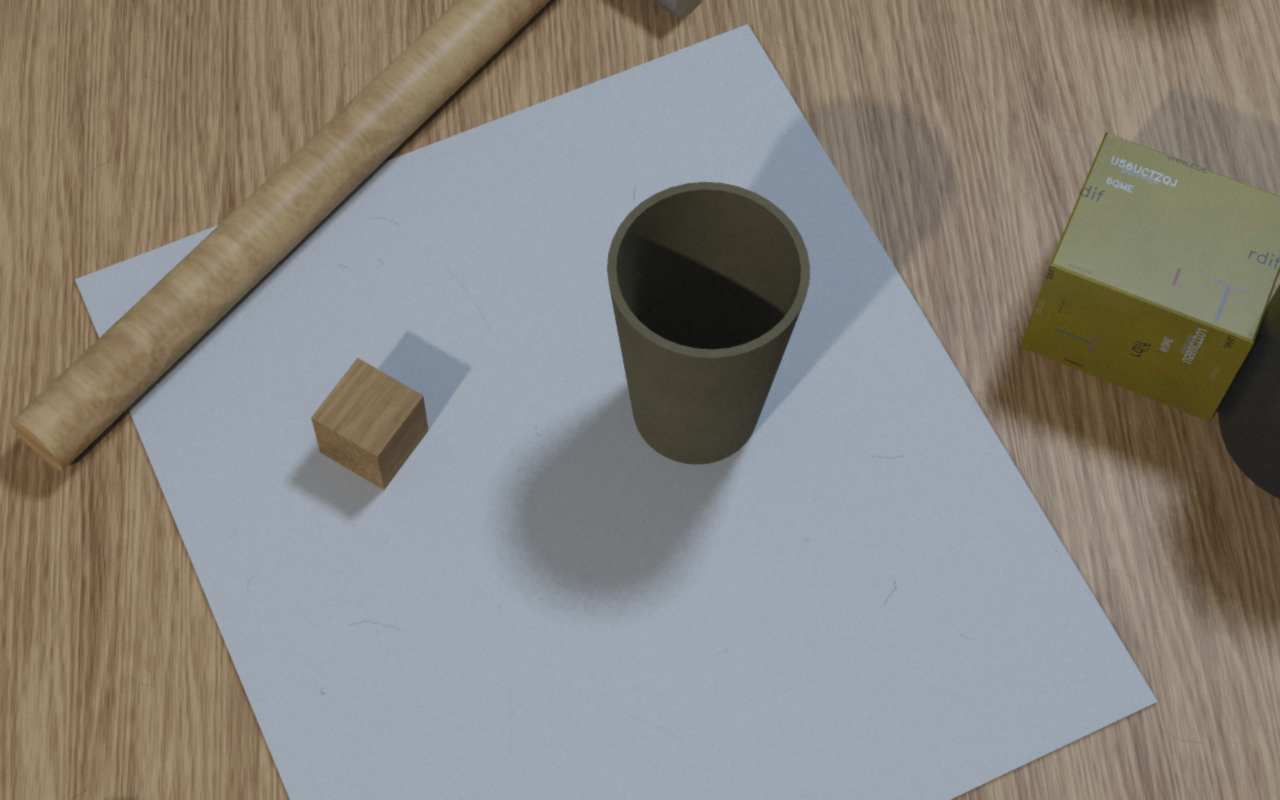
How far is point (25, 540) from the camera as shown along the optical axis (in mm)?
775

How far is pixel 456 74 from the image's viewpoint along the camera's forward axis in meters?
0.846

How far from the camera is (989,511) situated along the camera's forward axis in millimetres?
785

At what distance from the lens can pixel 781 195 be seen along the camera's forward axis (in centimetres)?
84.4

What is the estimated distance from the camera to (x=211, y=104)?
2.819 ft

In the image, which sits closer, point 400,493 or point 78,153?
point 400,493

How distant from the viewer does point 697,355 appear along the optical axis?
27.44 inches

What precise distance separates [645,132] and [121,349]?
0.718 ft

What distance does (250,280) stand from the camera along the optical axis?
2.647ft

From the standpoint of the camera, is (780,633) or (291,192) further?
(291,192)

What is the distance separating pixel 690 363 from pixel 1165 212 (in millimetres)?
190

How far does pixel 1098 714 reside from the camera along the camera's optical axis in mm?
752

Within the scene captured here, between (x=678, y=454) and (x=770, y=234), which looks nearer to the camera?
(x=770, y=234)

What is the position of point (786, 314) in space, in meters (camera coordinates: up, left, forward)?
(0.027, -0.047, 0.704)

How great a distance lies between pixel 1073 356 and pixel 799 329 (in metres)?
0.101

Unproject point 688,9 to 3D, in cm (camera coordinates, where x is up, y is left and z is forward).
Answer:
(15.6, -1.9, 87.9)

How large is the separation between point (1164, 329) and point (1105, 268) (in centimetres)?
3.0
